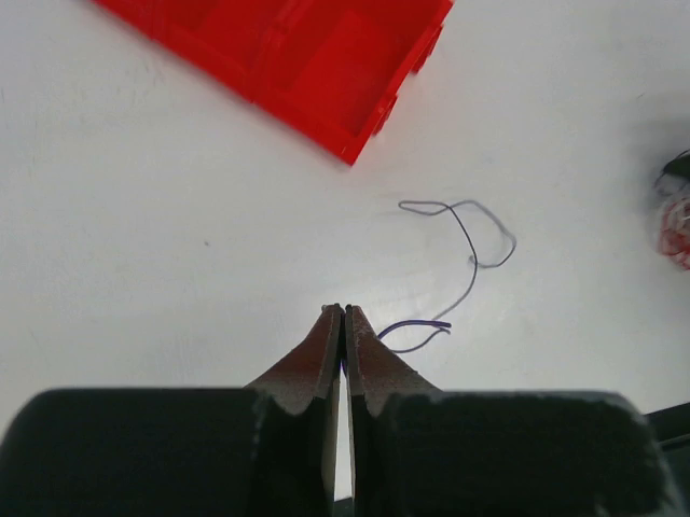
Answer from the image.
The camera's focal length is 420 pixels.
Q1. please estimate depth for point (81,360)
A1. 40.2 centimetres.

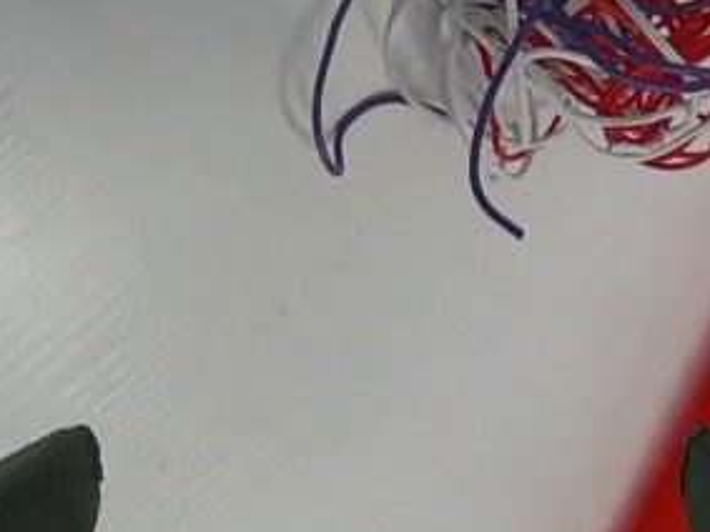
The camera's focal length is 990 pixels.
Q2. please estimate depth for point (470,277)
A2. 27.5 centimetres.

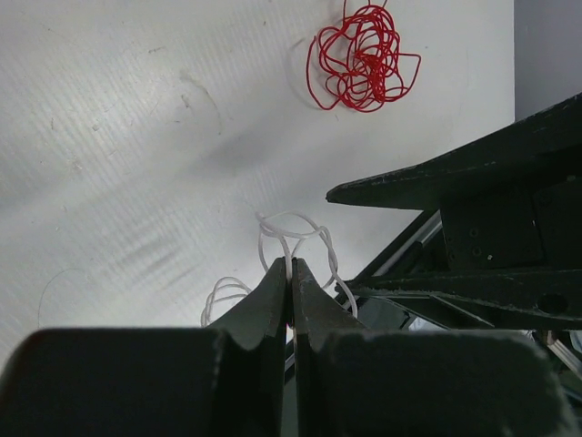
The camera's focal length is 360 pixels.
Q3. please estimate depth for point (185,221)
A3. 25.1 centimetres.

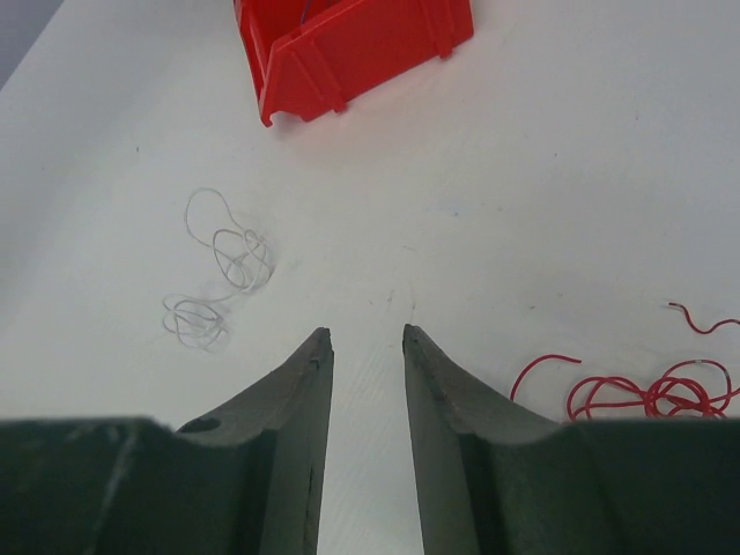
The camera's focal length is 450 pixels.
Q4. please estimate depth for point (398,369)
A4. 27.2 centimetres.

